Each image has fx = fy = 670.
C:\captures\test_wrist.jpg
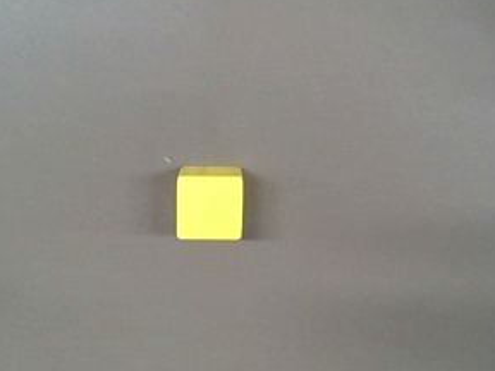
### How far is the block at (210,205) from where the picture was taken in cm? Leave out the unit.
50.4

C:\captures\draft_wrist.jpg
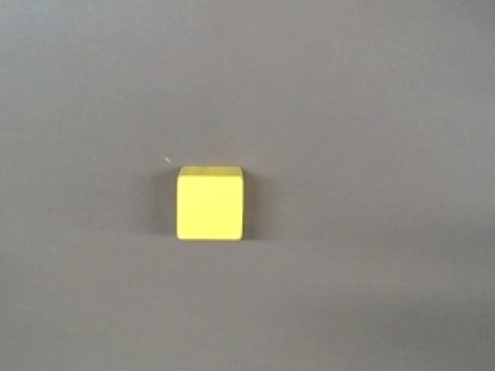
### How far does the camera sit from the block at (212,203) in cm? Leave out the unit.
50.4

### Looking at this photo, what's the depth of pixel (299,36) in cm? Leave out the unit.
53.0

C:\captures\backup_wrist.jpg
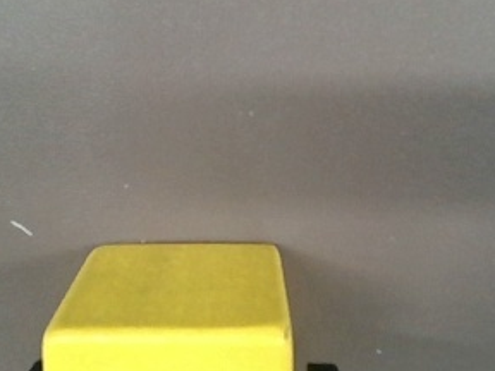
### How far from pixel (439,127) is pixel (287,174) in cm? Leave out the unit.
4.0

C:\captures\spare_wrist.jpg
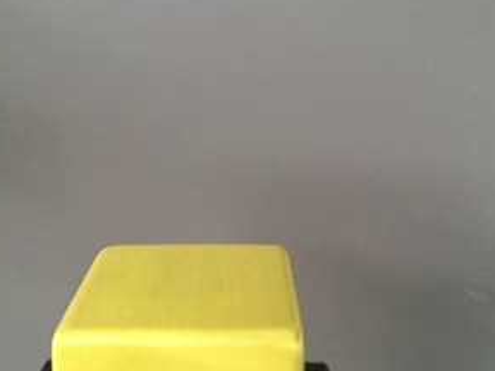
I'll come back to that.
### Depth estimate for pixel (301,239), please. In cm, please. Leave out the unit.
39.0

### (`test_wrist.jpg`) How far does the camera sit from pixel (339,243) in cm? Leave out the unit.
56.3

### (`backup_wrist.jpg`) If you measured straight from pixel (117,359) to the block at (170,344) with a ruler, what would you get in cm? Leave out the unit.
1.1

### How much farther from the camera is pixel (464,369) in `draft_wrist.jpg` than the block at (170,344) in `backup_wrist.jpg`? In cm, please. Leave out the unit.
45.1

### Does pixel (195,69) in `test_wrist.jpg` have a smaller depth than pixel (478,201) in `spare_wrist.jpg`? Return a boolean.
false

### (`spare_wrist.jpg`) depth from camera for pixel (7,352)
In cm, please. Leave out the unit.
42.8

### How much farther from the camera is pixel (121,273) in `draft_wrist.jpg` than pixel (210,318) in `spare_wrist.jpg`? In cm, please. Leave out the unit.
43.1

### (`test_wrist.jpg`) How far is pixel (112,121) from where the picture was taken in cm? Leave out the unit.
54.3

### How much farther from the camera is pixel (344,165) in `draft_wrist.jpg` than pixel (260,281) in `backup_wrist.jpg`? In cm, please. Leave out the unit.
39.4

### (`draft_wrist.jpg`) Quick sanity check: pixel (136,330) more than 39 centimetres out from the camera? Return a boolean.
true

